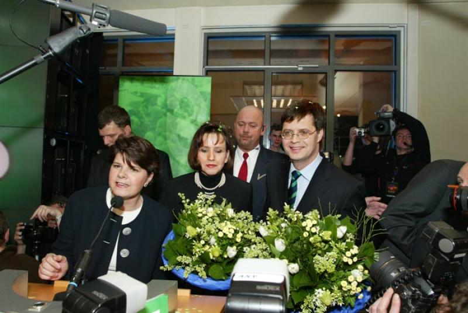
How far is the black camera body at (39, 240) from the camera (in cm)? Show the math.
Opposite edges: (46, 221), (27, 254)
Real size ≈ 26.9 cm
Size in pixels = sqrt((46 - 27)^2 + (254 - 221)^2) = 38 px
Focal length ≈ 380 px
Depth = focal length * real size / size in pixels = 380 * 26.9 / 38 = 269.0 cm
